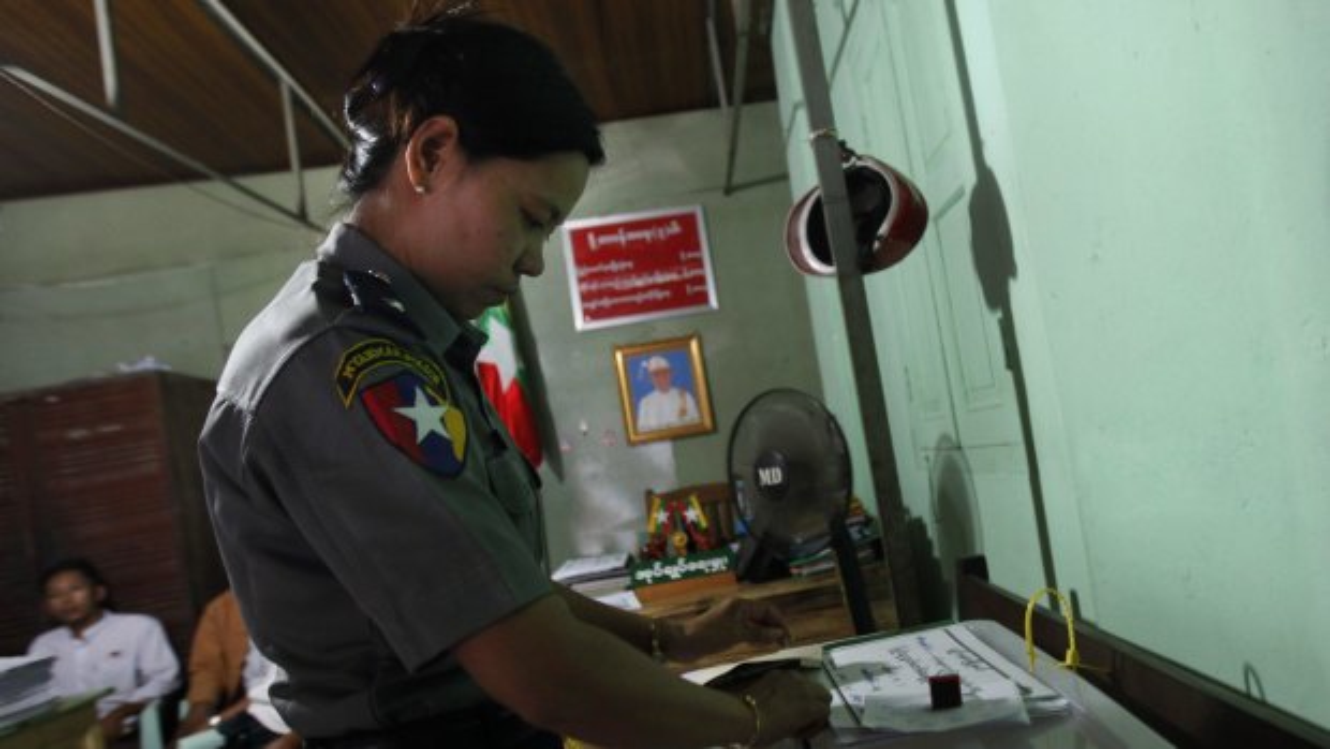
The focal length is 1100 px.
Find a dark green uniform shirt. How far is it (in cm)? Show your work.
Position in the image: (367, 492)
Opposite edges: (337, 230), (393, 724)
Size in pixels = √((393 - 337)² + (724 - 230)²) = 497 px
Real size ≈ 49.3 cm
Depth = focal length × real size / size in pixels = 1100 × 49.3 / 497 = 109.1 cm
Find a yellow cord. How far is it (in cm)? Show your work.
Position in the image: (1069, 629)
Opposite edges: (1039, 591), (1073, 670)
Size in pixels = √((1073 - 1039)² + (670 - 591)²) = 86 px
Real size ≈ 10.7 cm
Depth = focal length × real size / size in pixels = 1100 × 10.7 / 86 = 136.9 cm
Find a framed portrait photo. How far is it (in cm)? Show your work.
Position in the image: (663, 389)
Opposite edges: (653, 342), (676, 436)
Size in pixels = √((676 - 653)² + (436 - 342)²) = 97 px
Real size ≈ 38.2 cm
Depth = focal length × real size / size in pixels = 1100 × 38.2 / 97 = 433.2 cm
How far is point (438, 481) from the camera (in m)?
1.07
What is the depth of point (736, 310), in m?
4.38
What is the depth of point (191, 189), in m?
4.60
